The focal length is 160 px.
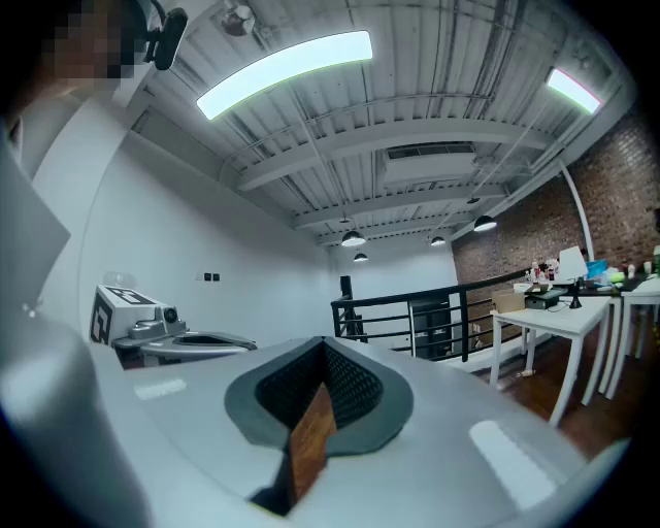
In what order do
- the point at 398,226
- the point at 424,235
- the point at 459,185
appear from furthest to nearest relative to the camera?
1. the point at 424,235
2. the point at 398,226
3. the point at 459,185

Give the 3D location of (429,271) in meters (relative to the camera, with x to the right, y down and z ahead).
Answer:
(4.226, 0.504, 5.661)

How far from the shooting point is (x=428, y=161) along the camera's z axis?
178.7 centimetres

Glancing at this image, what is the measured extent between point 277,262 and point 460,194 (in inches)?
173.39

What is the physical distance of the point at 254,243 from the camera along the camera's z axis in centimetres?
249.9

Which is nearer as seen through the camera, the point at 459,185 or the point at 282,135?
the point at 282,135

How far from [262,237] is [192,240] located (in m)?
1.338

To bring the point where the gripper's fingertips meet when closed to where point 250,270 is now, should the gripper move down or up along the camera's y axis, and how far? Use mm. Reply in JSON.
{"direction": "down", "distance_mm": 127}

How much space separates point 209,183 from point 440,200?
14.321ft

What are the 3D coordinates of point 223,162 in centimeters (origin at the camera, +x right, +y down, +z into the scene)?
(-148.2, -140.4, 180.0)

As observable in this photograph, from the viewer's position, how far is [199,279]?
4.907 ft

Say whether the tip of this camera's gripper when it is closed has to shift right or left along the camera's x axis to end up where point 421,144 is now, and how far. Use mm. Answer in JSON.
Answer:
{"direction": "right", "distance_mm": 1392}

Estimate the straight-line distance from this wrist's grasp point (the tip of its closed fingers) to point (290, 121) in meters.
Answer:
2.194

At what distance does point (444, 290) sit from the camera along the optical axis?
1.401m

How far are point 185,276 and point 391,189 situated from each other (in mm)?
3831

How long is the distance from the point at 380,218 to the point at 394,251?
7.078 ft

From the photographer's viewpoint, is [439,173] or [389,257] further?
[389,257]

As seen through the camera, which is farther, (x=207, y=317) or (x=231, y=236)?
(x=231, y=236)

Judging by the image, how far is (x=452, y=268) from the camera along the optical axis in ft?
17.796

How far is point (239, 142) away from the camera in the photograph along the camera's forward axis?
5.252 feet

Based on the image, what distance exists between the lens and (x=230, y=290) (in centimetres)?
191.0

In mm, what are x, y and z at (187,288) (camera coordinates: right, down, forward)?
(-1488, 311, 1335)

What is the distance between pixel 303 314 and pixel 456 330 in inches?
259.85

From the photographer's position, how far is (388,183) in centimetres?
233.3

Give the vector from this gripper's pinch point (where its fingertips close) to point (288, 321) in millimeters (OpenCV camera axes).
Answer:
(-798, 1274, 3056)

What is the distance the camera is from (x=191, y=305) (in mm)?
1343

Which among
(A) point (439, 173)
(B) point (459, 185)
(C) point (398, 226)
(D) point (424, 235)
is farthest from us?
(D) point (424, 235)
